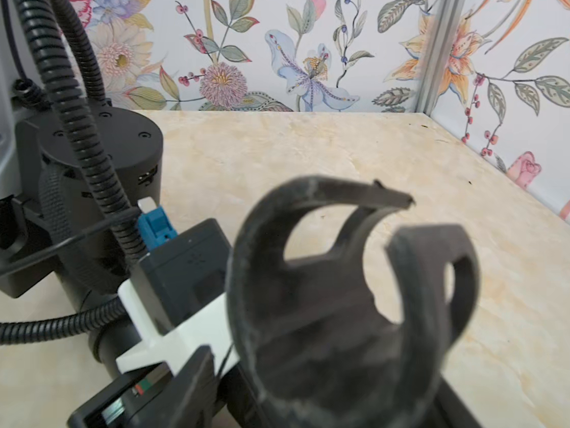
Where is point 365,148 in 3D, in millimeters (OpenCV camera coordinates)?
(137, -104, 563)

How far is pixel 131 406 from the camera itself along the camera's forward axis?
0.563 feet

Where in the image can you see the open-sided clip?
[330,303]

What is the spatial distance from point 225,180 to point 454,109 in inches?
19.74

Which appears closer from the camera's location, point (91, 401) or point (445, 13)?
point (91, 401)

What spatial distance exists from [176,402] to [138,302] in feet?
0.246

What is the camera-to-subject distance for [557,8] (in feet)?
1.466

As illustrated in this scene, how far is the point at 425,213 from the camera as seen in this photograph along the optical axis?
0.438 metres

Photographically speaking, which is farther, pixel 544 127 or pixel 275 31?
pixel 275 31

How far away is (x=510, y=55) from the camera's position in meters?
0.528

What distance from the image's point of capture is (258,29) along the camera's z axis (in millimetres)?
606

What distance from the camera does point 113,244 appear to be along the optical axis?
0.547 feet

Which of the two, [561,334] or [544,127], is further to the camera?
[544,127]

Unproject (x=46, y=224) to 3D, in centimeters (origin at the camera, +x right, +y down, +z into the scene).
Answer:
(-12.1, 0.4, 18.5)

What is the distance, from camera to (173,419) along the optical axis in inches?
2.95

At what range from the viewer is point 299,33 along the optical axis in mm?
621

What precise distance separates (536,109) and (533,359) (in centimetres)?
38.5

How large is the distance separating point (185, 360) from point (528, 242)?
0.437 meters
